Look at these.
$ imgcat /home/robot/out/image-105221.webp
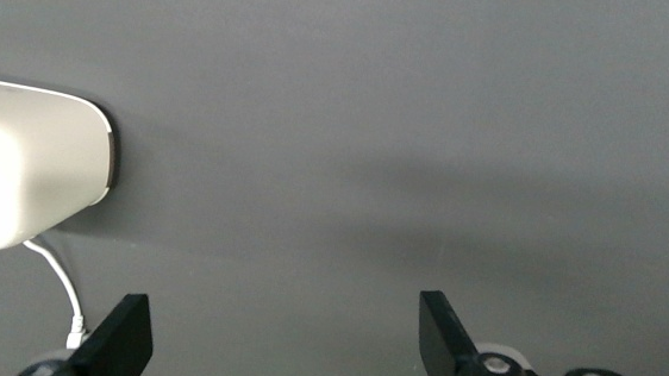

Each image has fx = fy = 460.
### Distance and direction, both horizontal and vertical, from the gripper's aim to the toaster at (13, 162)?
Needs 0.252 metres left and 0.029 metres up to point at the toaster at (13, 162).

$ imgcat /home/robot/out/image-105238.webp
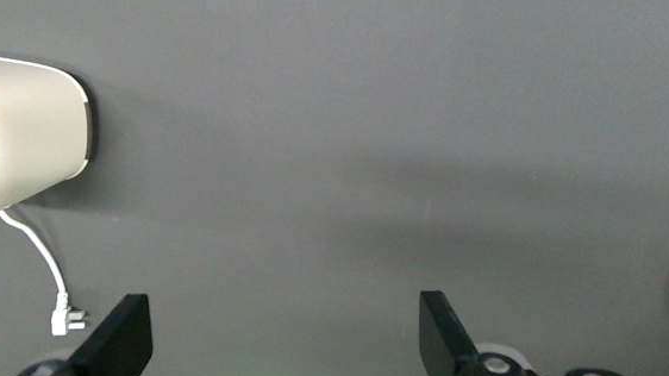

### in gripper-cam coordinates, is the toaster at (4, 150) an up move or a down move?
Camera frame says up.

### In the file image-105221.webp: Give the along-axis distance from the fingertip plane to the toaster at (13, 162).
0.236 metres forward.

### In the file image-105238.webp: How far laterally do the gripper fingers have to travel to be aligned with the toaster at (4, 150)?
Looks like 0.266 metres left.

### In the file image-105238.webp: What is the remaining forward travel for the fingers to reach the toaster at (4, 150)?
About 0.245 metres.

